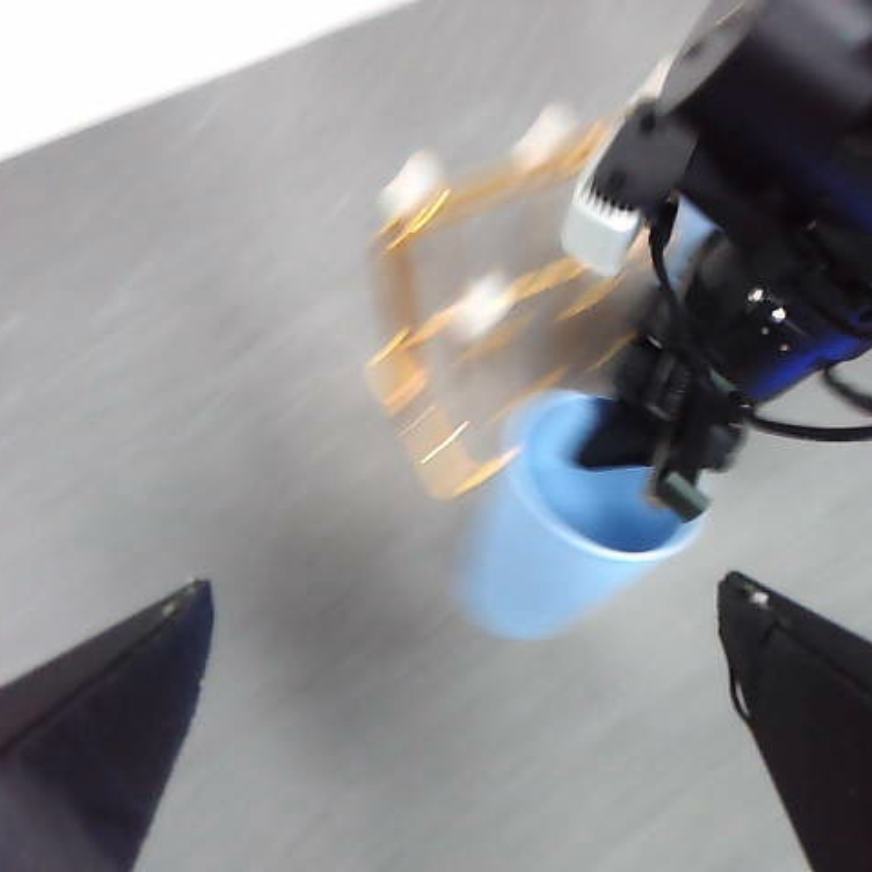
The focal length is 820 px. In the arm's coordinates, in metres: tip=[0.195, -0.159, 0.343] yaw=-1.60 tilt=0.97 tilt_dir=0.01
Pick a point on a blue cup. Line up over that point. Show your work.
Blue cup: pixel (527, 564)
Where the gripper would land: below the picture
Gap right in the picture ≈ 0.015 m
Gap up in the picture ≈ 0.128 m
Picture right, in the arm's axes = (cos(yaw), sin(yaw)) = (cos(-1.60), sin(-1.60)) = (-0.029, -1.000)
Picture up, in the arm's axes = (-sin(yaw), cos(yaw)) = (1.000, -0.029)
Move = gap right × picture right + gap up × picture up = 0.015 × (-0.029, -1.000) + 0.128 × (1.000, -0.029) = (0.128, -0.019) m
New position = tip + move = (0.195, -0.159) + (0.128, -0.019) = (0.323, -0.178) m
Distance to move = √(0.128² + (-0.019)²) = 0.129 m
Lined up to begin with (within 0.02 m)? 0.129 ≥ 0.02, so no
